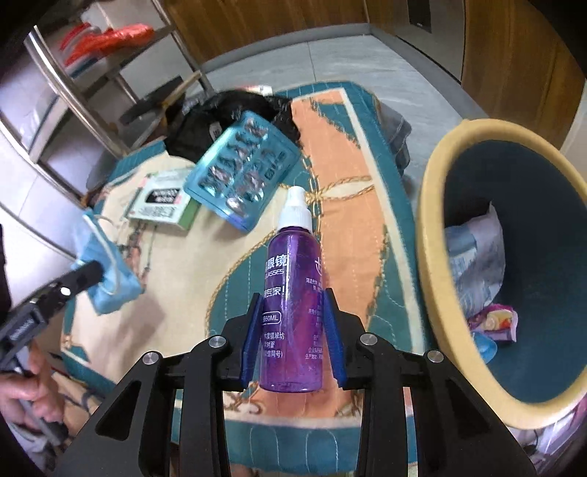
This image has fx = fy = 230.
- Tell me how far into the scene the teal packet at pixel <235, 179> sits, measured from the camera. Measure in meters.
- I'd estimate 0.169 m.
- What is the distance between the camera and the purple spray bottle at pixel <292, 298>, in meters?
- 0.102 m.
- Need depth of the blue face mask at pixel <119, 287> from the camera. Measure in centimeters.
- Its depth is about 13.2 cm.
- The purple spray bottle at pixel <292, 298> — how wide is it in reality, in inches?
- 1.1 in or so.
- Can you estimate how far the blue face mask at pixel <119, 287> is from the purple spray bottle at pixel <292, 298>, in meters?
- I'd say 0.137 m.
